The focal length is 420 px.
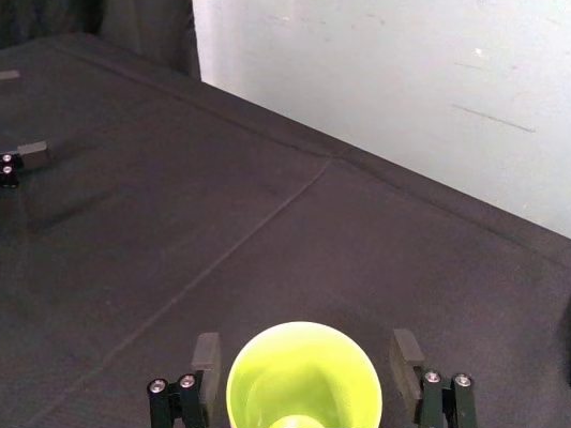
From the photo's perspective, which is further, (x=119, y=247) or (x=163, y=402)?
(x=119, y=247)

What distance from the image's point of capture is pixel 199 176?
0.446 m

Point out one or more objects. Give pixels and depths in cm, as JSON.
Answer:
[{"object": "yellow-green cup", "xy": [301, 384], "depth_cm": 22.7}]

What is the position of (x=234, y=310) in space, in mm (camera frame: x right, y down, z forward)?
(-40, 75, 325)

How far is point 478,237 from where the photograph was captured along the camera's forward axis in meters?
0.387

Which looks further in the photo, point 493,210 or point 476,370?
point 493,210

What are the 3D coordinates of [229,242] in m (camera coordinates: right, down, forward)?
(-0.050, 0.025, 0.377)

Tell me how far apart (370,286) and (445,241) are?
0.296 feet

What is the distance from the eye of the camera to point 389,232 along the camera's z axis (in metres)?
0.388

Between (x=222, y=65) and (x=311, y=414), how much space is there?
2.872ft

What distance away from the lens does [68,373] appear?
28.4cm

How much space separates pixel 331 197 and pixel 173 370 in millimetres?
222

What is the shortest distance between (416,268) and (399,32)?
45.0cm

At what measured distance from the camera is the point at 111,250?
36.7cm

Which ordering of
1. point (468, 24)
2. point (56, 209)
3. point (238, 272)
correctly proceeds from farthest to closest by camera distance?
point (468, 24) > point (56, 209) > point (238, 272)

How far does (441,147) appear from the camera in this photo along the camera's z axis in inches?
28.19

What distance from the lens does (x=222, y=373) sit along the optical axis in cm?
28.7

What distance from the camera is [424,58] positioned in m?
0.654
